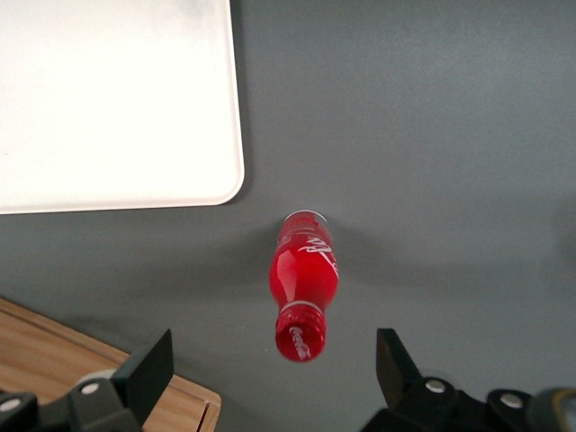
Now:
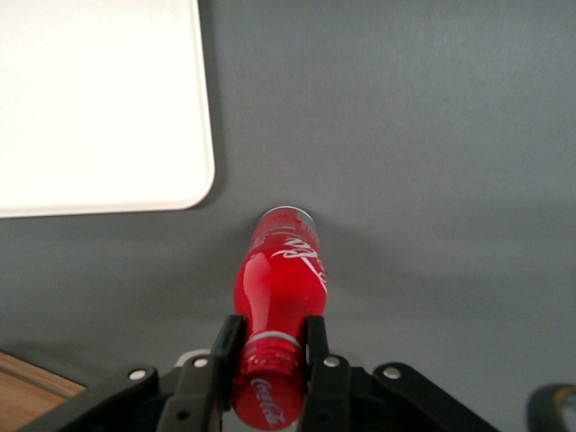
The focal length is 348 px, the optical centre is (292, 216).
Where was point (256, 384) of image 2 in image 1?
[293, 331]
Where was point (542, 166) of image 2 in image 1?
[522, 170]
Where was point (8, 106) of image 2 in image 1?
[72, 118]
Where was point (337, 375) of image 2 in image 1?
on the gripper
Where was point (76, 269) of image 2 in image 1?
[125, 255]
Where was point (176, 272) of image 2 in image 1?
[209, 258]
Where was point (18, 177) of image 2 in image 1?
[78, 178]
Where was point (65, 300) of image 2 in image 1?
[114, 281]
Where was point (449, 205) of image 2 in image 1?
[442, 203]
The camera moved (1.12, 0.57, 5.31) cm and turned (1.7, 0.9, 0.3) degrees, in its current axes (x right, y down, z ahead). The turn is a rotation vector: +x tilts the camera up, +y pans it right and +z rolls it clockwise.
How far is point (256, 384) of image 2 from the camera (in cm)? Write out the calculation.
Match in image 1: (293, 331)
Lens distortion: small
Without the rotation = (293, 331) rotated by (-1.7, -0.9, -0.3) degrees = (288, 343)
Disparity in y = 343 - 384 = -41 px
Pixels from centre = 343 - 216 = 127 px
Depth = (focal length * move down - pixels from centre * move ahead) / disparity = (348 * 0.57 - 127 * 5.31) / (-41) = (198.36 - 674.37) / (-41) = -476.01 / (-41) = 11.6 cm
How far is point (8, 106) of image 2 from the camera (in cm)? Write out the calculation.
Match in image 1: (72, 118)
Lens distortion: small
Without the rotation = (72, 118) rotated by (-1.7, -0.9, -0.3) degrees = (66, 129)
Disparity in x = 66 - 8 = 58 px
Pixels from centre = 66 - 292 = -226 px
Depth = (focal length * move right - pixels from centre * move ahead) / disparity = (348 * 1.12 - (-226) * 5.31) / 58 = (389.76 - (-1200.06)) / 58 = 1589.82 / 58 = 27.4 cm
